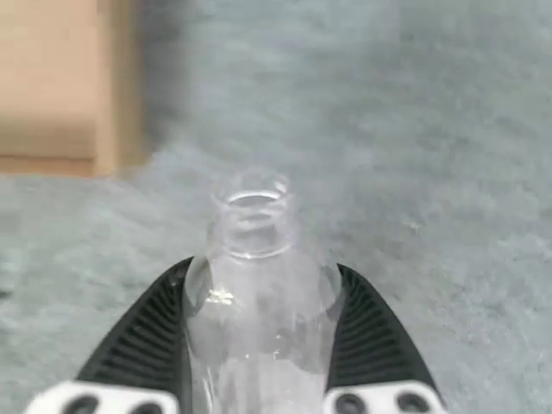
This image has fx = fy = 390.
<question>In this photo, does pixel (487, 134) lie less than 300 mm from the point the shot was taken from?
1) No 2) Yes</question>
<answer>2)</answer>
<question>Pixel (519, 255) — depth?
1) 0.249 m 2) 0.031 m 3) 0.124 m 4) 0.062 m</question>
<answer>1)</answer>
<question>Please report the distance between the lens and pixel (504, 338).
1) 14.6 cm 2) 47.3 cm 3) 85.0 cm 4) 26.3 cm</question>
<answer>4)</answer>
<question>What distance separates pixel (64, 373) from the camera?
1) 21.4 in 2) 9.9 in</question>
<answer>2)</answer>
